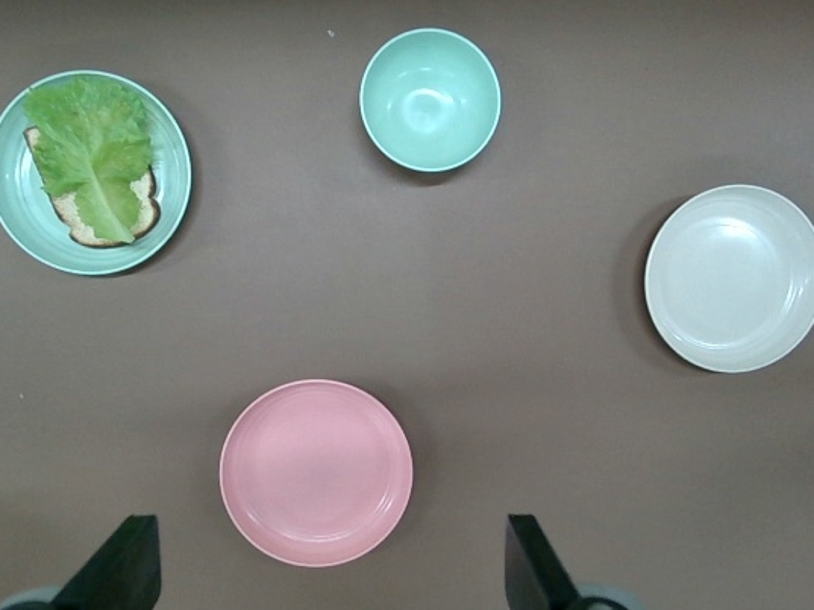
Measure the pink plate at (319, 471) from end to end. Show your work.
Actual size ≈ 19.9 cm
Edges: (219, 473), (413, 473)
Size in pixels = 413 - 219 = 194 px
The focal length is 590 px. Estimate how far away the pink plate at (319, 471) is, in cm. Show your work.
Depth = focal length · actual size / size in pixels = 590 · 19.9 / 194 = 60.5 cm
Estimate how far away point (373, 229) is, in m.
0.61
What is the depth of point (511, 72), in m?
0.61
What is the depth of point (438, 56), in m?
0.58
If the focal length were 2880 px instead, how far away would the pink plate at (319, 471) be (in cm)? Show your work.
Depth = focal length · actual size / size in pixels = 2880 · 19.9 / 194 = 295.4 cm
